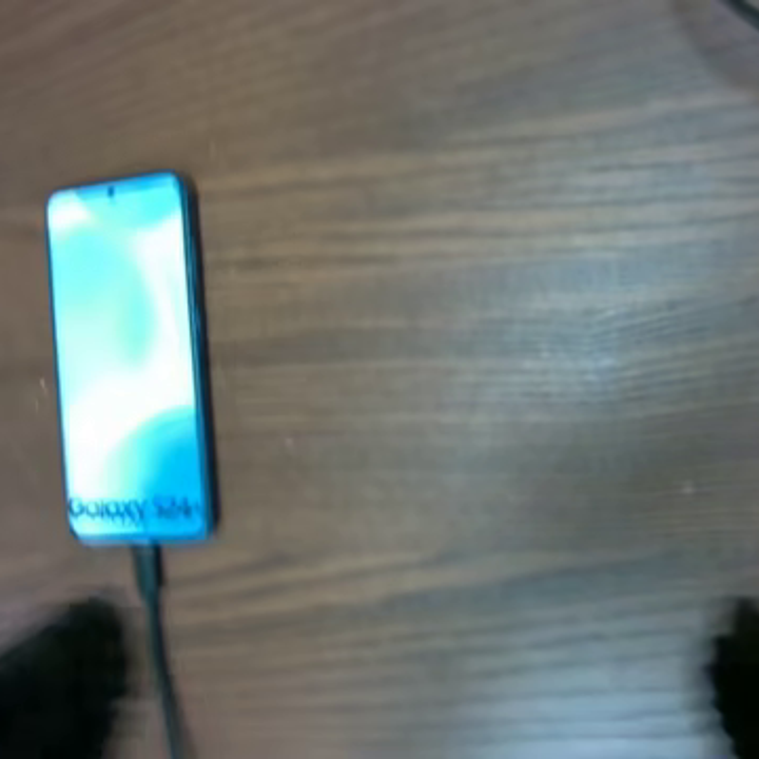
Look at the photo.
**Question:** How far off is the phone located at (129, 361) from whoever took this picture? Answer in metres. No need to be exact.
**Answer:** Around 0.30m.

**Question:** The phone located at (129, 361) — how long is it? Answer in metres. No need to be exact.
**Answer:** Around 0.16m.

